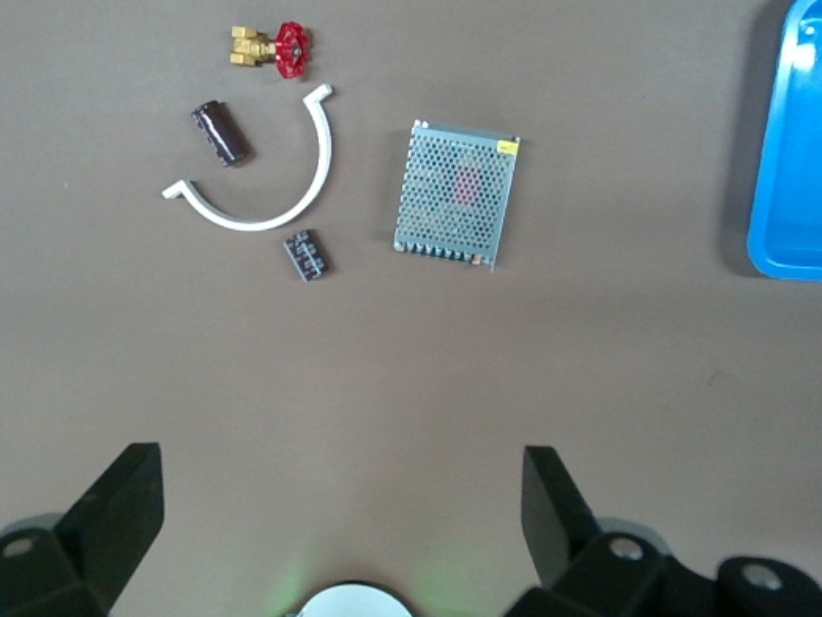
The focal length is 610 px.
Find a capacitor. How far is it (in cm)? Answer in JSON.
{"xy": [212, 119], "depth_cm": 58.9}
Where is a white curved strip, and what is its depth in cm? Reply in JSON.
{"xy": [180, 190], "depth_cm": 61.0}
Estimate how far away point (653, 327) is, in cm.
62.0
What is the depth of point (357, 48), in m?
0.590
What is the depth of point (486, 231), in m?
0.578
